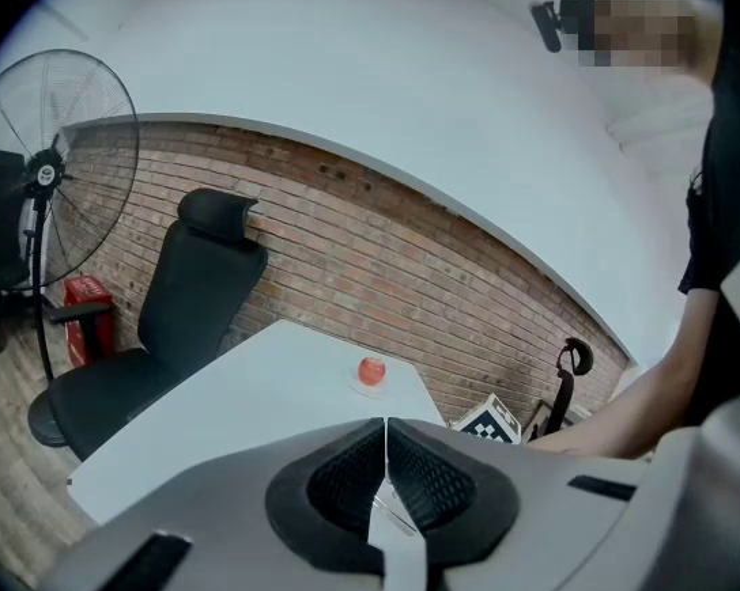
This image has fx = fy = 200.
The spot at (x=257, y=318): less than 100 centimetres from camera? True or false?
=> True
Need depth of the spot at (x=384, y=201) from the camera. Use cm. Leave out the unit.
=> 81.4
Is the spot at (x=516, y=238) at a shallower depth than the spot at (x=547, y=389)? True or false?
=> True
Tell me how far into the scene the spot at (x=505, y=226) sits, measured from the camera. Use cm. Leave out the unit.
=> 73.5
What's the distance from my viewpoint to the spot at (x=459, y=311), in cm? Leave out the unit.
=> 90.2
